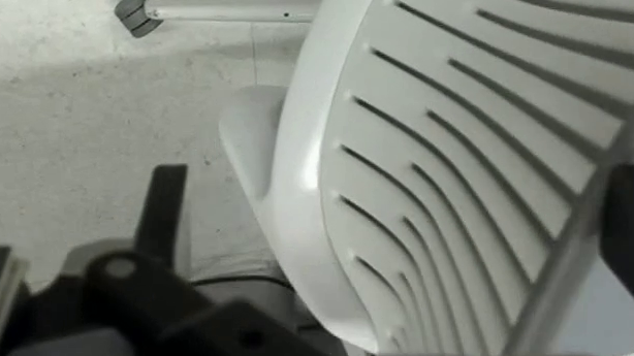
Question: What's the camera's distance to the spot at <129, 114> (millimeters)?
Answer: 1128 mm

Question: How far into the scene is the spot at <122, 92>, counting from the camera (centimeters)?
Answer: 111.3 cm

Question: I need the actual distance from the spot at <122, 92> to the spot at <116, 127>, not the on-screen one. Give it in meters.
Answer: 0.056 m

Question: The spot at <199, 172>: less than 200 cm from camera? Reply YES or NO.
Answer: YES

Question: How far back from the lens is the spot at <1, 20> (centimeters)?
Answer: 103.4 cm

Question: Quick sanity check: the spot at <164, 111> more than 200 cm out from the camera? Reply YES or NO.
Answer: NO

